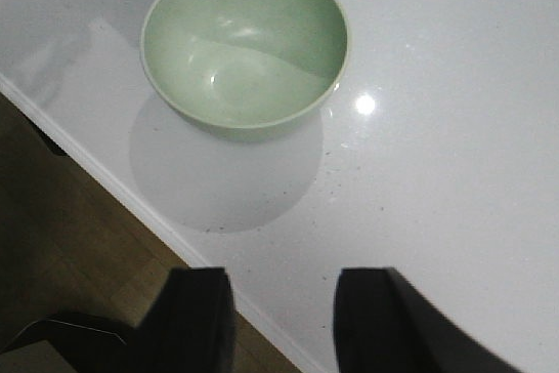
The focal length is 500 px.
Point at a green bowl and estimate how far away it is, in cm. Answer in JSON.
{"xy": [245, 39], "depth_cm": 37.2}
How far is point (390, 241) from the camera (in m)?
0.329
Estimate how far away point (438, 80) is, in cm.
38.0
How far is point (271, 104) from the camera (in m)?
0.360
